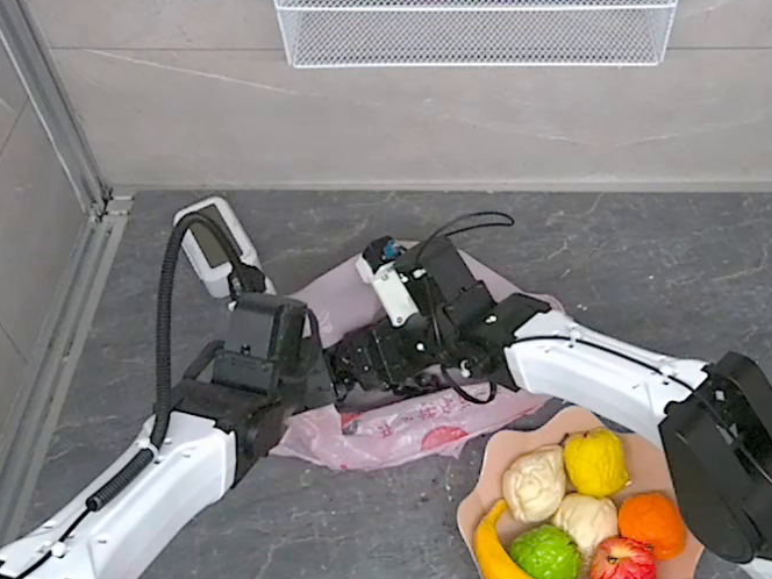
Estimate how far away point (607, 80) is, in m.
1.116
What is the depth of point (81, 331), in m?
1.089
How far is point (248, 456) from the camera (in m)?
0.637
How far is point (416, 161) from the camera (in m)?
1.236
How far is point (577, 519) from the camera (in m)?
0.849
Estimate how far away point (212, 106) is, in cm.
115.6
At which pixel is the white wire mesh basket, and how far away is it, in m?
(338, 0), 0.901 m
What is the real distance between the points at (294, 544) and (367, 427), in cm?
15.2
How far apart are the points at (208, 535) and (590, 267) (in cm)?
57.9
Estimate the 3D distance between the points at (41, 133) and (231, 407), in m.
0.704
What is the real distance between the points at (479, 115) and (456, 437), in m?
0.474
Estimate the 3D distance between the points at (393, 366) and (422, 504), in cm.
16.3
